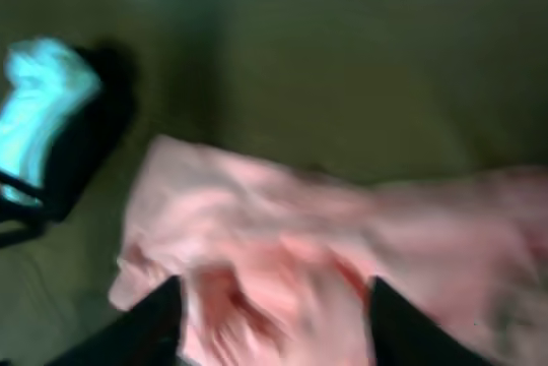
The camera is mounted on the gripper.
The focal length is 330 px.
Prompt: What depth does the camera see the pink fabric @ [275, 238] at (m)?
Response: 0.267 m

Prompt: Is the gripper pointing at the pink fabric tightly enough, meaning within 0.05 m?
Response: No

